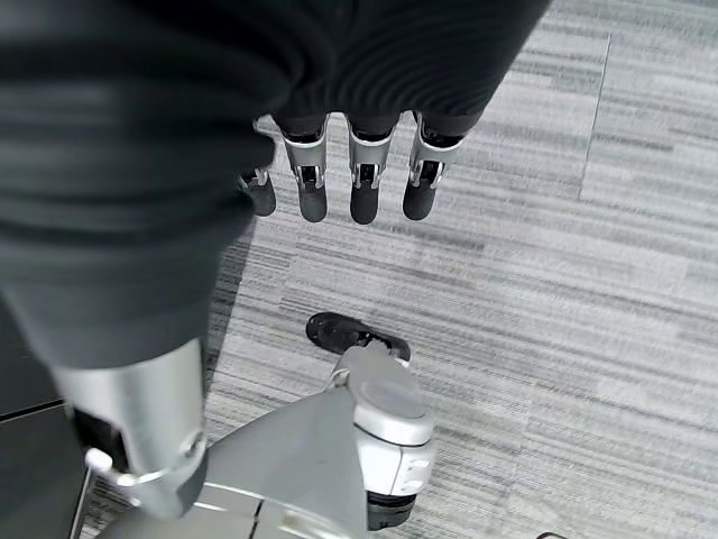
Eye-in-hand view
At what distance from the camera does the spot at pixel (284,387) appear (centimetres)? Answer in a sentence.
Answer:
The camera depth at the spot at pixel (284,387) is 62.7 cm.
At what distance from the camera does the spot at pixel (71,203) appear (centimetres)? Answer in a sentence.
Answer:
Relative to the camera, the spot at pixel (71,203) sits at a depth of 4.5 cm.
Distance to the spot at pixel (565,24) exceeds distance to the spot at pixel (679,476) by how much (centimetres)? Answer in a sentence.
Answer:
Measured from the camera, the spot at pixel (565,24) sits behind the spot at pixel (679,476) by 8.3 cm.
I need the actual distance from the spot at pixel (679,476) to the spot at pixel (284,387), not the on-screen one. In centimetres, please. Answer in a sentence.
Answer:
As the crow flies, the spot at pixel (679,476) to the spot at pixel (284,387) is 63.3 cm.
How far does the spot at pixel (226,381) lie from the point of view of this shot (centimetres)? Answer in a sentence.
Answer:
The range from the camera to the spot at pixel (226,381) is 64.6 cm.
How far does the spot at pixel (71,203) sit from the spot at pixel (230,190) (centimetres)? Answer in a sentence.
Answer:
The real-world distance between the spot at pixel (230,190) and the spot at pixel (71,203) is approximately 2.4 cm.
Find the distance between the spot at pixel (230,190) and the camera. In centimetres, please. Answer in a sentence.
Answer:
The spot at pixel (230,190) lies at roughly 6.3 cm from the camera.
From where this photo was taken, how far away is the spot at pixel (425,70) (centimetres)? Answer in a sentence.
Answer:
The range from the camera to the spot at pixel (425,70) is 7.7 cm.
